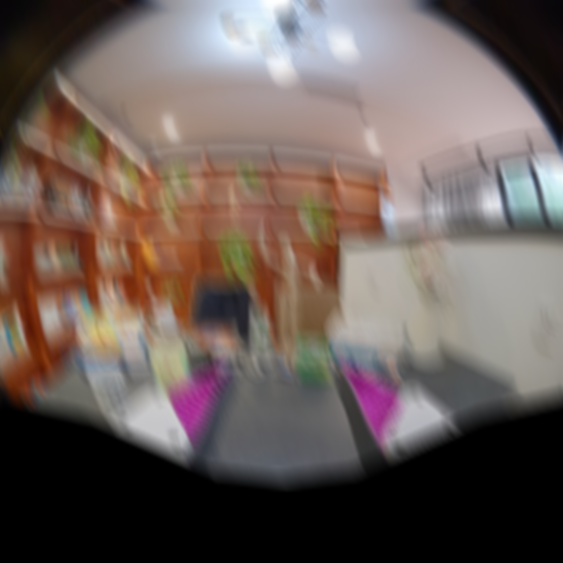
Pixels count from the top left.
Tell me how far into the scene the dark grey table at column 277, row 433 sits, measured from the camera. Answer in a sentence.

The dark grey table at column 277, row 433 sits about 0.30 m away.

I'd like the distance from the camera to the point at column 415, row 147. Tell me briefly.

Roughly 1.83 m.

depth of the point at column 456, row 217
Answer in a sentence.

The point at column 456, row 217 sits about 1.98 m away.

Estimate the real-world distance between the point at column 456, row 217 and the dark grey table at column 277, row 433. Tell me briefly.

2.91 m

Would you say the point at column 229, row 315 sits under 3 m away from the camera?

Yes

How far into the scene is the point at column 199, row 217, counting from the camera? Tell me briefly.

Maybe 2.44 m.

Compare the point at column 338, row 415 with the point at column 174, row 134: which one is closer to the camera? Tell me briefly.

The point at column 338, row 415, I think.

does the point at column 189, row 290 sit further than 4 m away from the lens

No

